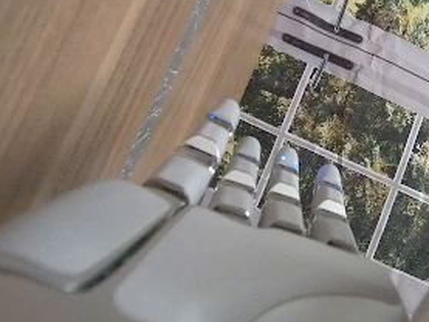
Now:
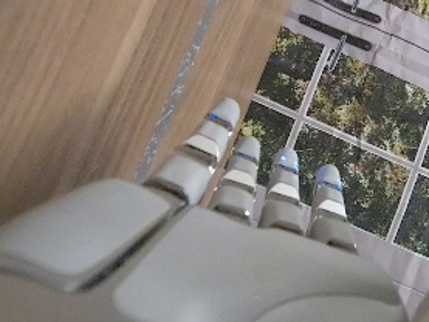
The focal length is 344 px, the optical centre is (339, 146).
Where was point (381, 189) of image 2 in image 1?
[361, 206]
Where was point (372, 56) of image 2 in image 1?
[353, 75]
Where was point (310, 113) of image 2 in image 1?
[292, 130]
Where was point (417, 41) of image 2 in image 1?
[398, 61]
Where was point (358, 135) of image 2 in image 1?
[339, 152]
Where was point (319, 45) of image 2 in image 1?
[302, 63]
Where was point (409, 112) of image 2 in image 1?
[389, 130]
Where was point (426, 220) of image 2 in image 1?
[405, 237]
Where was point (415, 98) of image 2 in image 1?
[395, 116]
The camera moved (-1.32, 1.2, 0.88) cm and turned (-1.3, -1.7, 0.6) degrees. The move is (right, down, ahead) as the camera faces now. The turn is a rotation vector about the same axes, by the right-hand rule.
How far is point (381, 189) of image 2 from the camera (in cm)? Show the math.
Match in image 1: (361, 206)
Lens distortion: small, but non-square pixels can throw off triangulation
Estimated depth ≈ 54.6 cm
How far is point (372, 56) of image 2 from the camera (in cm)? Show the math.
Match in image 1: (353, 75)
Lens distortion: small, but non-square pixels can throw off triangulation
Estimated depth ≈ 55.5 cm
